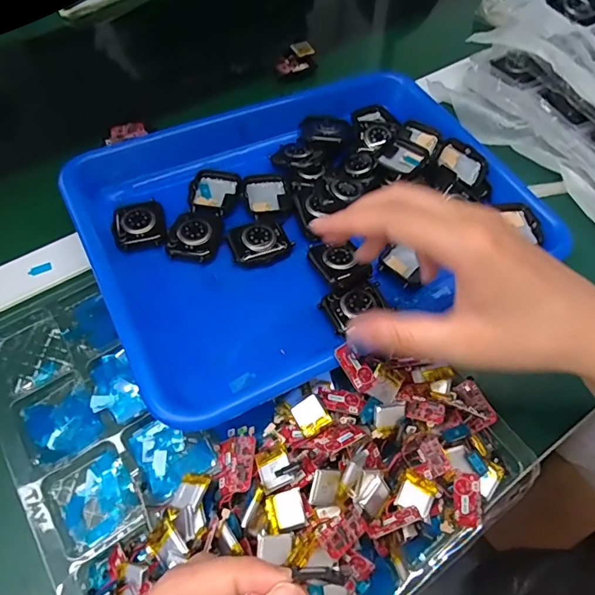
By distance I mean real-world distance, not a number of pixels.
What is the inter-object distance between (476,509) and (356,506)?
2.76 inches

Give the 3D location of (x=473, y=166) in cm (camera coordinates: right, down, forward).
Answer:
(14.6, -10.8, 38.5)

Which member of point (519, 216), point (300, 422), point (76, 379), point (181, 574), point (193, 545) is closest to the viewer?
point (181, 574)

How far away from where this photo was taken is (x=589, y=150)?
0.39 metres

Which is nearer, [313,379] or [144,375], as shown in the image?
[144,375]

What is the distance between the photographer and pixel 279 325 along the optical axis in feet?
1.03

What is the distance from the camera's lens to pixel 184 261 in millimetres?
328

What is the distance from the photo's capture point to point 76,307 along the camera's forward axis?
33.7cm

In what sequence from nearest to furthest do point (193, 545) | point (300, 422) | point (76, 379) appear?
point (193, 545) < point (300, 422) < point (76, 379)

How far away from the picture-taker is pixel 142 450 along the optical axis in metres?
0.28

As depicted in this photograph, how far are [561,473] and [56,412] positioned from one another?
69.8 cm

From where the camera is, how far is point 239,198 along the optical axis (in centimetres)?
36.4

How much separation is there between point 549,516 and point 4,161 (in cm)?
117.1

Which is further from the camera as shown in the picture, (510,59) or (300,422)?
(510,59)

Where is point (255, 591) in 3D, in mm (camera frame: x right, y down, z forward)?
(-13, 93, 147)

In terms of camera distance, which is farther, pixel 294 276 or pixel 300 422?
pixel 294 276

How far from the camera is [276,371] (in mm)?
291

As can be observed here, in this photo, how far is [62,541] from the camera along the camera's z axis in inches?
10.06

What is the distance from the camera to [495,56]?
0.45 meters

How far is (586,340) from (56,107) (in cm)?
106.1

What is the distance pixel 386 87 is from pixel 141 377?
349mm

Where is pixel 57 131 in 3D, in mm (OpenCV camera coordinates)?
(-496, -345, 966)

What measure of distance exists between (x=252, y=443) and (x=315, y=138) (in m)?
0.25
